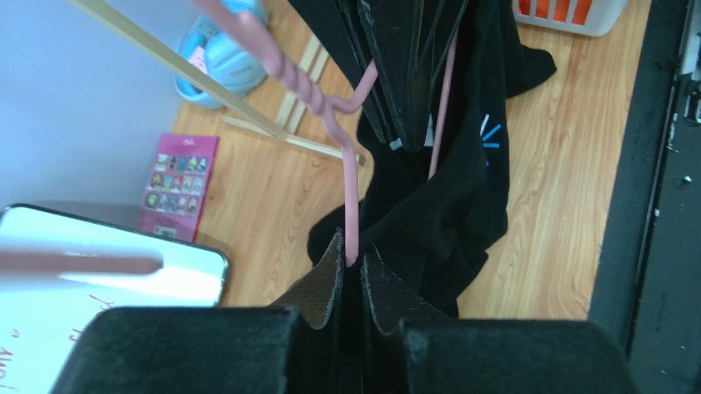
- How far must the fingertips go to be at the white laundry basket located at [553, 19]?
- 42.0 centimeters.
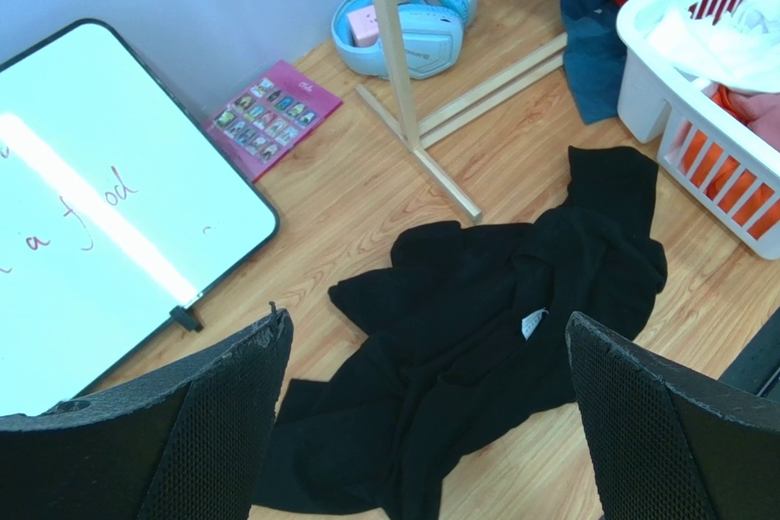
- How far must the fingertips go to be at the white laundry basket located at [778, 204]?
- 44.9 centimeters.
